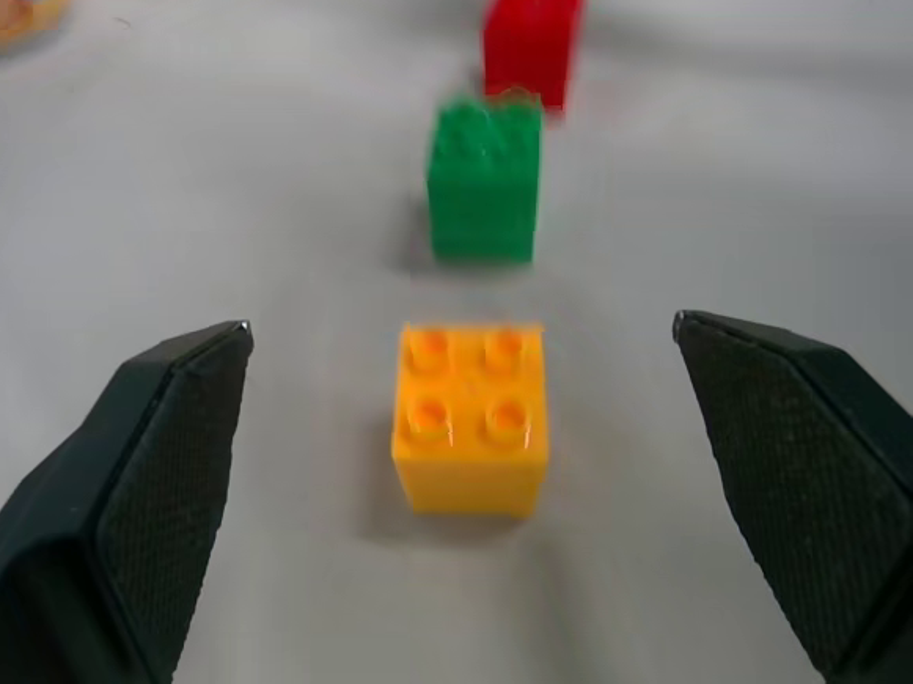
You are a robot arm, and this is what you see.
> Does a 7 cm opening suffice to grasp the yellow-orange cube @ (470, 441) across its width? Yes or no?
yes
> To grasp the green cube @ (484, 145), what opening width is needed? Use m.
approximately 0.029 m
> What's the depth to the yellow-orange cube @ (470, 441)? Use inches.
approximately 4.8 in
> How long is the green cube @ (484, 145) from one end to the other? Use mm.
approximately 44 mm
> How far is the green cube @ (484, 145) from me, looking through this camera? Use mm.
approximately 167 mm
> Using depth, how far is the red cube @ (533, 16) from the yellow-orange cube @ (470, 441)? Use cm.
approximately 14.9 cm
